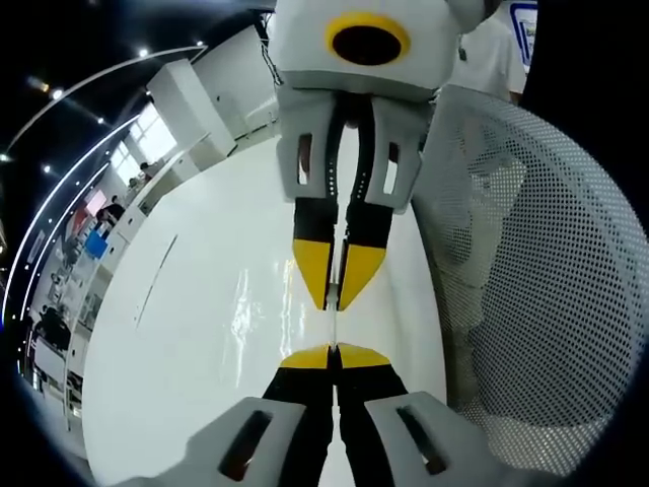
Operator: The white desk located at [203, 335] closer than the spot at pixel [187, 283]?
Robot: yes
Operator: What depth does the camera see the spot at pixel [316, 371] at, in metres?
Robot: 0.079
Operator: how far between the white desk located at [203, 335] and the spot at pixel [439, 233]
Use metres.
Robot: 0.355
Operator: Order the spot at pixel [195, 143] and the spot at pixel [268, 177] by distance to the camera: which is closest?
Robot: spot at pixel [268, 177]
